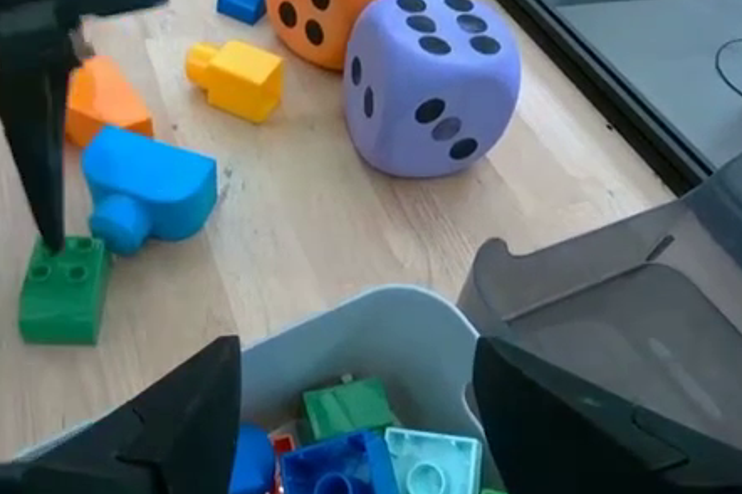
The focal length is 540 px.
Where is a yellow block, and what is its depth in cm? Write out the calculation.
Location: (234, 69)
Edge pixels: (188, 58), (279, 93)
Size in the image = √((279 − 188)² + (93 − 58)²) = 97 px
Actual size ≈ 5.8 cm
Depth = focal length × actual size / size in the image = 540 × 5.8 / 97 = 32.3 cm
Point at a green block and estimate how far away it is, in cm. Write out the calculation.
Location: (62, 294)
Edge pixels: (55, 343), (72, 237)
Size in the image = √((72 − 55)² + (343 − 237)²) = 107 px
Actual size ≈ 4.8 cm
Depth = focal length × actual size / size in the image = 540 × 4.8 / 107 = 24.2 cm
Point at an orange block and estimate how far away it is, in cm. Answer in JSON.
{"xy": [103, 98], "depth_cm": 29.1}
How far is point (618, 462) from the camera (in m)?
0.06
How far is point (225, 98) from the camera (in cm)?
33.1
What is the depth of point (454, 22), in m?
0.29
